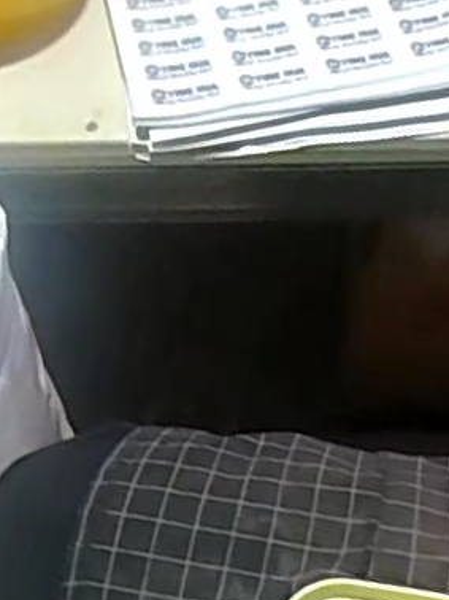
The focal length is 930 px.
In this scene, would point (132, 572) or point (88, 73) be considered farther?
point (88, 73)

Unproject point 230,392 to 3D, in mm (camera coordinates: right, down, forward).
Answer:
(8, 109, 1078)

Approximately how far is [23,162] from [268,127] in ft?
0.444

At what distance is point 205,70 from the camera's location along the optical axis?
0.522 metres

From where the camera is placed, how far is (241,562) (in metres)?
0.361

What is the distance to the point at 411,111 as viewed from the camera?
0.513 meters

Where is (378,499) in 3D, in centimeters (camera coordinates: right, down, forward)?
(6.4, 8.3, 37.9)

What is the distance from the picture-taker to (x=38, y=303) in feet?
3.415

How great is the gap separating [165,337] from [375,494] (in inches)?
27.01

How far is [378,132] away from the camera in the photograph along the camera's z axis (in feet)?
1.679

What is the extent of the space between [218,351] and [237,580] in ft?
2.292

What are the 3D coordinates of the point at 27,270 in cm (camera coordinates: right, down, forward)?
(-21.3, -3.0, 102.2)

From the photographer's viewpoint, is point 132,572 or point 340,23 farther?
point 340,23

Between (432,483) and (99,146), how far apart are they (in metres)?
0.254

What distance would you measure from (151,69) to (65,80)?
0.054 meters

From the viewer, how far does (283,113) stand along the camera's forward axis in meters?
0.509

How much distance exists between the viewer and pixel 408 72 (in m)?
0.517

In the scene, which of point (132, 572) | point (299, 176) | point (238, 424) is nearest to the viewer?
point (132, 572)

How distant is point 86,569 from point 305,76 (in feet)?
0.956

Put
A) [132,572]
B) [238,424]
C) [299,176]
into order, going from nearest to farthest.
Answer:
1. [132,572]
2. [299,176]
3. [238,424]

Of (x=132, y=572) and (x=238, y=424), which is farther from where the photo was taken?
(x=238, y=424)

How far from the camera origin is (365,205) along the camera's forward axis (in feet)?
1.813

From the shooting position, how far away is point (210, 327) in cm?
104.0
